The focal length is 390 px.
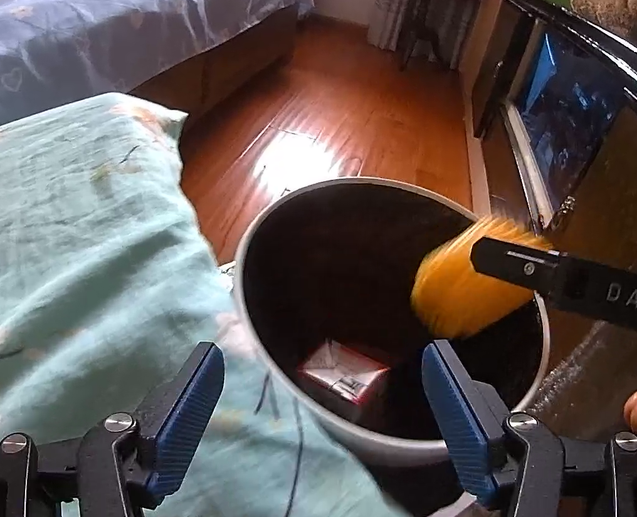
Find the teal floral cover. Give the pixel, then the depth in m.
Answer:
(74, 237), 0.183 m

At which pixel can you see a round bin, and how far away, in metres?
(247, 288), 0.211 metres

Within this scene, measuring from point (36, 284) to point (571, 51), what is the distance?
0.912 m

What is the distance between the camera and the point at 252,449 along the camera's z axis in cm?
12.8

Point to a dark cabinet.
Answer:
(589,137)

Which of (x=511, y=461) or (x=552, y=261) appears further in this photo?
(x=552, y=261)

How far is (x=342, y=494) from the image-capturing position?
0.127 meters

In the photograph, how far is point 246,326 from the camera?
0.176 meters

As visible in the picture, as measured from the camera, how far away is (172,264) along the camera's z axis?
18.2 cm

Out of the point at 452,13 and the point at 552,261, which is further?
the point at 452,13

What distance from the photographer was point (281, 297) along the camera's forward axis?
0.930 ft

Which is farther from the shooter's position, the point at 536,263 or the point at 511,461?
the point at 536,263

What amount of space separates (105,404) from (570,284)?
0.184m

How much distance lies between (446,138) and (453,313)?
1340mm

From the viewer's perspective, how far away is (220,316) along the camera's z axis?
167mm

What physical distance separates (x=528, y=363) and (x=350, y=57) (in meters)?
1.960

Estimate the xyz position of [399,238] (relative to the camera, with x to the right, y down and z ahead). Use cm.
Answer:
(6.6, -1.6, 31.4)

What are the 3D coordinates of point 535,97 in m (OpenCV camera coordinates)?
(0.525, -0.387, 0.774)

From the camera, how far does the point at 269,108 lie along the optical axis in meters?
1.295

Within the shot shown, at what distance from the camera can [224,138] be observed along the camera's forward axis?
1.122 m
